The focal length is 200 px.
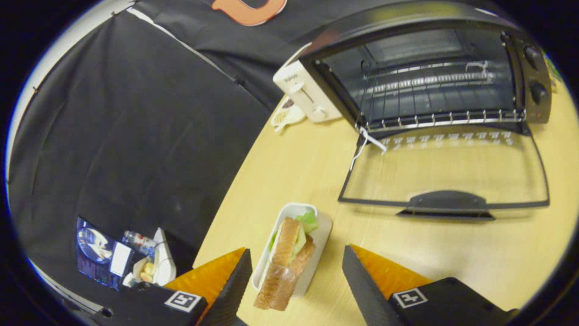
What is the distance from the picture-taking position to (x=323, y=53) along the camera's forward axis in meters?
0.193

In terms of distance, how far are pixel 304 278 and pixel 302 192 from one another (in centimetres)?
18.3

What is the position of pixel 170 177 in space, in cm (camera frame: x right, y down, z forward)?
(-57.2, 6.8, 83.3)

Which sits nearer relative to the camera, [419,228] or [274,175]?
[419,228]

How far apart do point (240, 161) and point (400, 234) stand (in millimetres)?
900

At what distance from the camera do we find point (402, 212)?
7.99 inches

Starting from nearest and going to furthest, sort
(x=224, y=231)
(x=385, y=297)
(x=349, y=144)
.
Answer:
(x=385, y=297), (x=349, y=144), (x=224, y=231)

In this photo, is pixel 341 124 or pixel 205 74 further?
pixel 205 74

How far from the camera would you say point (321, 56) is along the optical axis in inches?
7.82

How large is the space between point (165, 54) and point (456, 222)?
118.7 cm

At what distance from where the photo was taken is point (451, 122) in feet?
0.657

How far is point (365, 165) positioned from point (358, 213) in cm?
9.6

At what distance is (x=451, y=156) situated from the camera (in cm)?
20.6

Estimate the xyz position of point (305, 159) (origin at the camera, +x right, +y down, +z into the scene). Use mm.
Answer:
(33, -9, 415)

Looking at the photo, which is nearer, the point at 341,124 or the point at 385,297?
the point at 385,297

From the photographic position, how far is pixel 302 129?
0.494 meters

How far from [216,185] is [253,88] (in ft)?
1.910

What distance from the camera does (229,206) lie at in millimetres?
526

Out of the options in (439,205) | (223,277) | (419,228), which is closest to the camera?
(223,277)

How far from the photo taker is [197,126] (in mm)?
862

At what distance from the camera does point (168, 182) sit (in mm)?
829

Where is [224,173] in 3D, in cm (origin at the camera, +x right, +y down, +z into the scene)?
(-32.9, 5.9, 97.1)

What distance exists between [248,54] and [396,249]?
2.974ft
